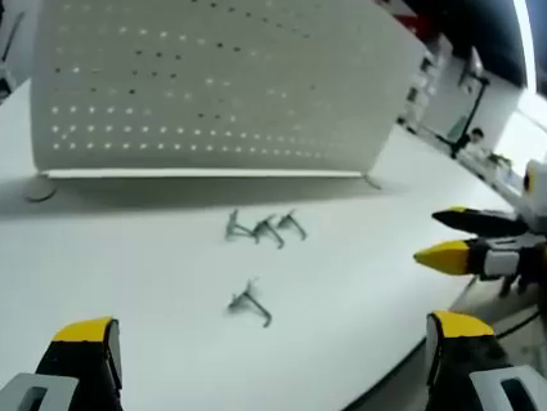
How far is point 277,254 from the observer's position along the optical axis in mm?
340

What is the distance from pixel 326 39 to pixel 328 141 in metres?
0.209

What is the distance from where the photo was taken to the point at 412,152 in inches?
48.13

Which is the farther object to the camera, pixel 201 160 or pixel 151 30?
pixel 201 160

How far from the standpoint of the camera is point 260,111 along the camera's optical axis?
412 mm

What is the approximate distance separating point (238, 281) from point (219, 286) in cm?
2.3

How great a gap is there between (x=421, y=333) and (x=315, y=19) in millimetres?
469

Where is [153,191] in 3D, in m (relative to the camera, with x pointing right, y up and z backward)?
(-0.168, 0.019, -0.358)

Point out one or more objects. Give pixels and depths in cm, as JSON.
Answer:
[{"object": "white perforated mounting plate", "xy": [202, 57], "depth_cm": 31.1}, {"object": "round white table", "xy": [112, 302], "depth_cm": 20.9}]

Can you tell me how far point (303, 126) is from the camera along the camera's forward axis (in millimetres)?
476

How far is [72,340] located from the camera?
0.225 feet

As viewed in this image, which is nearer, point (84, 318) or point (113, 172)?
point (84, 318)

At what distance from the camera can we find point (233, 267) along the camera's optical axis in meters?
0.300

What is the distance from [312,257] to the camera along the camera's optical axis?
35.7cm

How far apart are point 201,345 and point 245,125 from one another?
321 mm

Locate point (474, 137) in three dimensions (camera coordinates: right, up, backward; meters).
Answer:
(3.391, 1.097, -3.600)

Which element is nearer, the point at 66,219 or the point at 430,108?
the point at 66,219

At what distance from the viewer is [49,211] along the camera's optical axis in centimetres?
25.1
